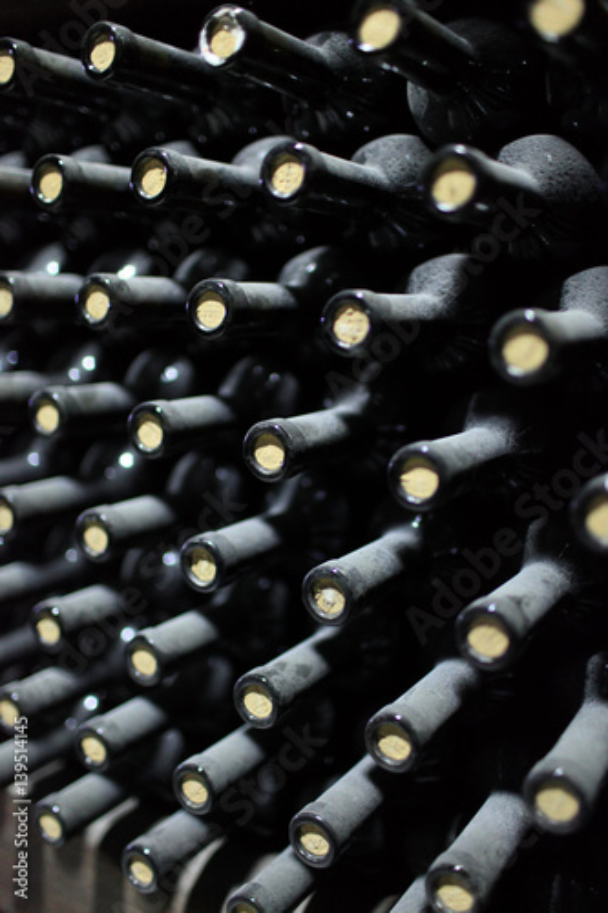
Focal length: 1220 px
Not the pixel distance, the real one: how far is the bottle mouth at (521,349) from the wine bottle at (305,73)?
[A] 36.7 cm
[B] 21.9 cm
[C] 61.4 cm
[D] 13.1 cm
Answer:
[B] 21.9 cm
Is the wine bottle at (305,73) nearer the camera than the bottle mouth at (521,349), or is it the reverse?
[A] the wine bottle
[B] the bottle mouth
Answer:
[B] the bottle mouth
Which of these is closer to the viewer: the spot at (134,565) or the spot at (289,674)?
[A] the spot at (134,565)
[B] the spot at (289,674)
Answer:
[B] the spot at (289,674)
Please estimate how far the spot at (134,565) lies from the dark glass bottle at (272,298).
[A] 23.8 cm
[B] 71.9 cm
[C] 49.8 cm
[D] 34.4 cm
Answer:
[A] 23.8 cm
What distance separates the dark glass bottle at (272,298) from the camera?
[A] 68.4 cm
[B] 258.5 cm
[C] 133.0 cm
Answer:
[A] 68.4 cm
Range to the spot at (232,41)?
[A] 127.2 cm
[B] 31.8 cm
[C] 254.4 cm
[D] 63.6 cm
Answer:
[D] 63.6 cm
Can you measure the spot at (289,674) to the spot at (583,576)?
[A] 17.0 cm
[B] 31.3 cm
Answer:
[A] 17.0 cm
